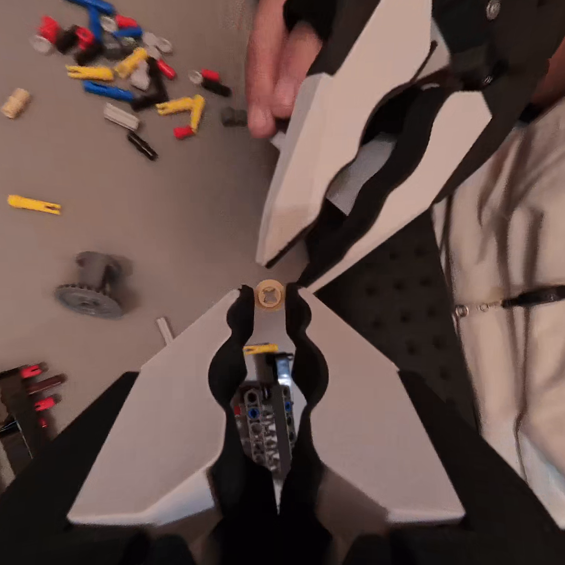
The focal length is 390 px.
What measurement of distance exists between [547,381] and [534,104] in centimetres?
22.8

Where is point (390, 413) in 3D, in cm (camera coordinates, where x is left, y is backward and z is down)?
(-2.4, -8.1, 3.0)

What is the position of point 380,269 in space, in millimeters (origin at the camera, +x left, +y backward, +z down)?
(-63, -251, -5)

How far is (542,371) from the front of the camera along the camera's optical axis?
289 millimetres

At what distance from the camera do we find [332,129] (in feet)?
0.445

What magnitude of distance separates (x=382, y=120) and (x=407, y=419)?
149mm

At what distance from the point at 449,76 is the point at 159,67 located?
0.155 metres

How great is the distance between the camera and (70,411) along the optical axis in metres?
0.175

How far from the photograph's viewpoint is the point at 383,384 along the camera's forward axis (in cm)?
9.0

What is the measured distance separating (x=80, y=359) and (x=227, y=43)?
21.0 centimetres

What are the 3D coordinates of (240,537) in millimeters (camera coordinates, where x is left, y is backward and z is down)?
(22, -190, 140)

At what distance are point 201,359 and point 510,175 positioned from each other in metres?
0.319

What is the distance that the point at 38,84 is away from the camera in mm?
208

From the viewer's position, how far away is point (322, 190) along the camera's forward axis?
0.459 feet

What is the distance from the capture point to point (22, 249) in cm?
18.5

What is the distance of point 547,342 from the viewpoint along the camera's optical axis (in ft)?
0.952

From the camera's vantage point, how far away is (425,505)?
0.061 meters
